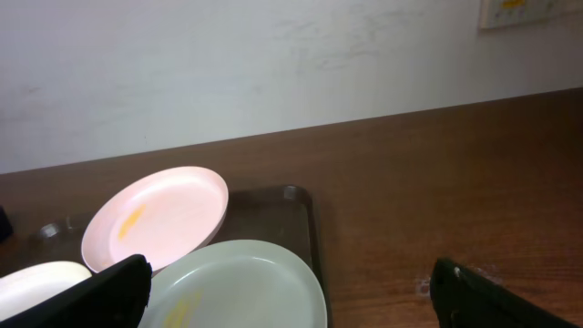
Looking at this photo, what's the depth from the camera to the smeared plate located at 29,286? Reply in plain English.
Approximately 33.2 centimeters.
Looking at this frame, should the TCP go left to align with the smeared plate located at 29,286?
yes
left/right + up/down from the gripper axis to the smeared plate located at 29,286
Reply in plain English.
The gripper should go 29.5 centimeters left and 19.4 centimeters down.
